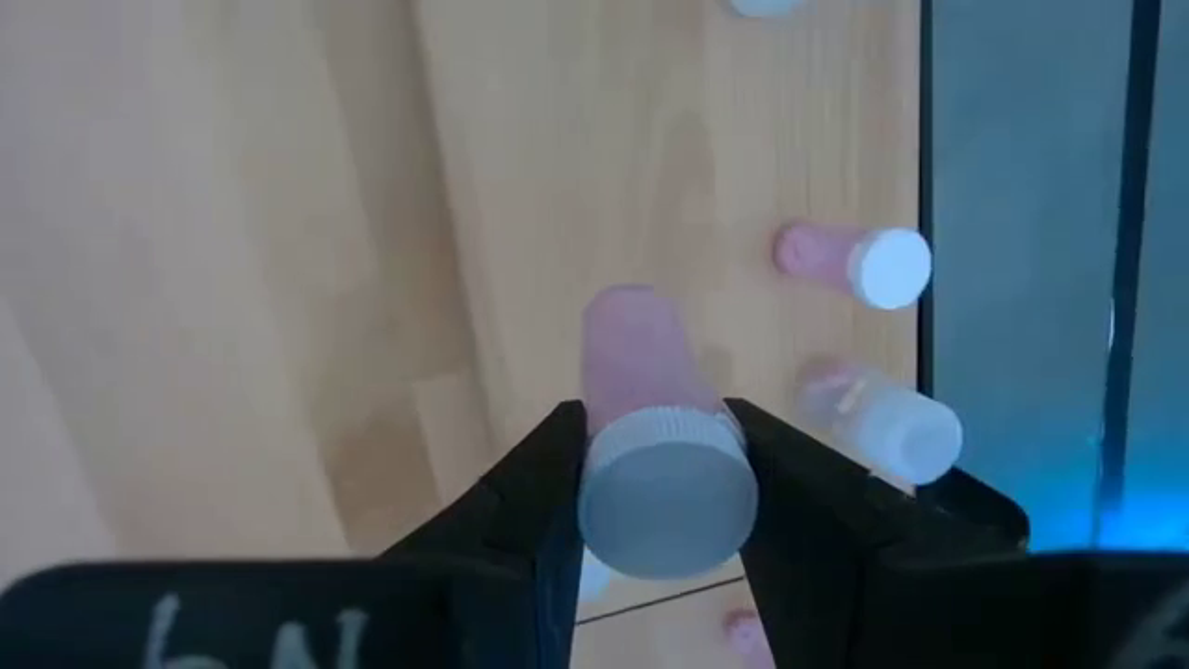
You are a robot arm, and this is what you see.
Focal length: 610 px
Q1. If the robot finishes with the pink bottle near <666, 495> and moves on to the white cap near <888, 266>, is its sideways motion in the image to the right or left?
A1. Right.

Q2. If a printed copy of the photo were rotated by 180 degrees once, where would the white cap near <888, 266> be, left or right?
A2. Left.

